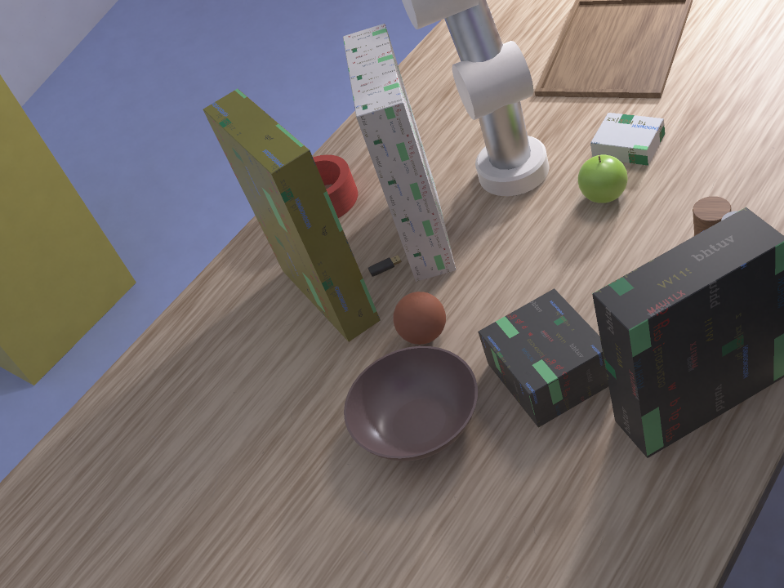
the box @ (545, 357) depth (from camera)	111 centimeters
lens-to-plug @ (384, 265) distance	136 centimeters
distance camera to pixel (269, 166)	110 centimeters
